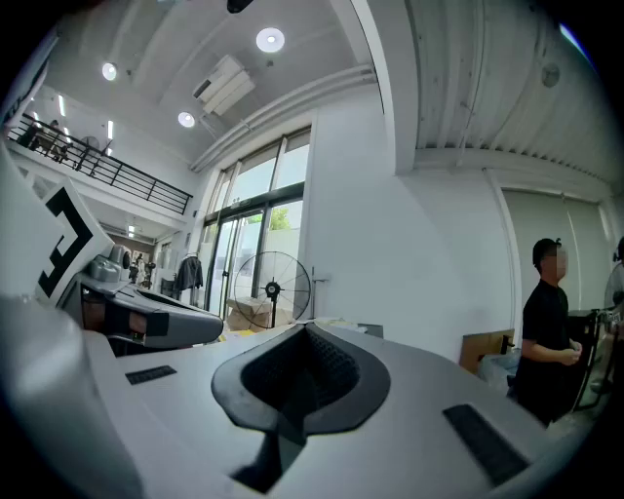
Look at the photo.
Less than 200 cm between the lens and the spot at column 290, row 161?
No.
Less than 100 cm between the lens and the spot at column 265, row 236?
No.
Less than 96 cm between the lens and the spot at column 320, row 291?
No.
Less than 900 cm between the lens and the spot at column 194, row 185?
Yes.
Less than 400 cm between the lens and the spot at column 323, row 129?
Yes.
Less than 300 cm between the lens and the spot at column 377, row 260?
Yes.
